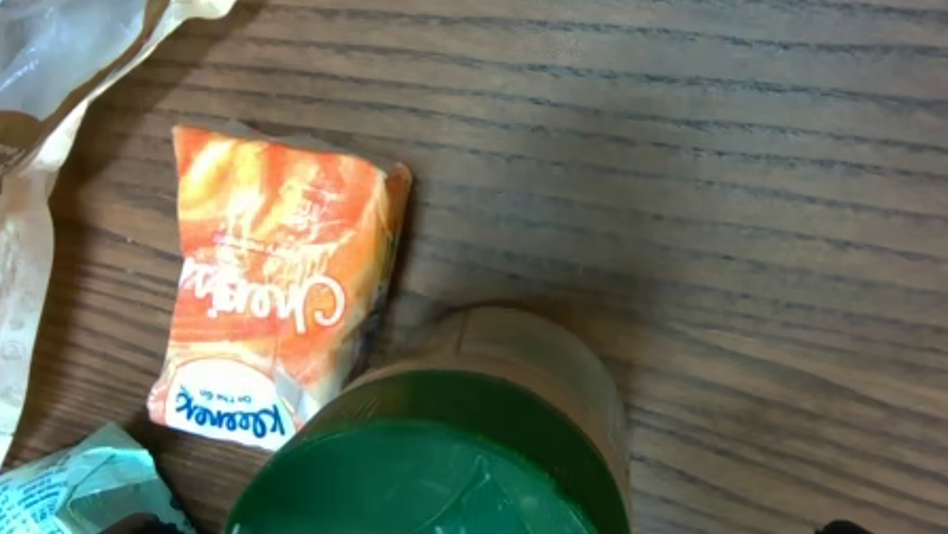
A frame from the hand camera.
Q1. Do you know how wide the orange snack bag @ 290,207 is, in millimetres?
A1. 45 millimetres.

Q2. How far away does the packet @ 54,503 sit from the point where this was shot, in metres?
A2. 0.166 metres.

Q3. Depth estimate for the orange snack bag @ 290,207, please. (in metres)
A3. 0.154 metres.

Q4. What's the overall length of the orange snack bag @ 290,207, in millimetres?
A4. 71 millimetres.

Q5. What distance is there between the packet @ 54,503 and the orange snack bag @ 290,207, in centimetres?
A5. 9.4 centimetres.

